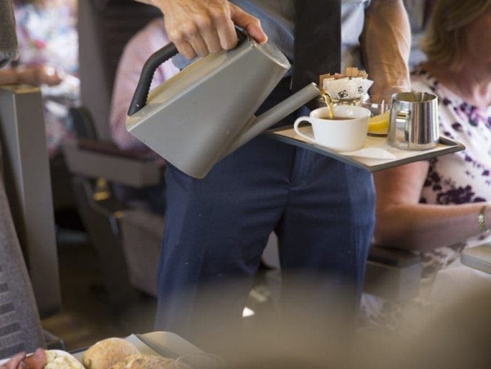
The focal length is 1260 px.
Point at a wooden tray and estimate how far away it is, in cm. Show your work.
Pixel: (370, 143)
Edges: (264, 133), (463, 149)
Span in pixels = sqrt((463 - 264)^2 + (149 - 133)^2) = 200 px
Physical span: about 31.2 cm
Depth = focal length * physical span / span in pixels = 1260 * 31.2 / 200 = 196.6 cm
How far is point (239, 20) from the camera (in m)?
1.907
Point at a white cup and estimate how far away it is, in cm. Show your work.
Pixel: (337, 128)
Edges: (294, 129), (367, 126)
Span in pixels = sqrt((367 - 294)^2 + (129 - 126)^2) = 73 px
Physical span: about 11.3 cm
Depth = focal length * physical span / span in pixels = 1260 * 11.3 / 73 = 195.0 cm
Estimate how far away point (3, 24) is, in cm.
214.3
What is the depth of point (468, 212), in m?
2.490
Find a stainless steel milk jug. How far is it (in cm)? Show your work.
Pixel: (413, 121)
Edges: (413, 150), (415, 92)
Span in pixels = sqrt((415 - 413)^2 + (150 - 92)^2) = 58 px
Physical span: about 9.1 cm
Depth = focal length * physical span / span in pixels = 1260 * 9.1 / 58 = 197.7 cm
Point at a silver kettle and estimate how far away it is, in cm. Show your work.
Pixel: (211, 104)
Edges: (132, 134), (314, 84)
Span in pixels = sqrt((314 - 132)^2 + (134 - 84)^2) = 189 px
Physical span: about 28.7 cm
Depth = focal length * physical span / span in pixels = 1260 * 28.7 / 189 = 191.3 cm
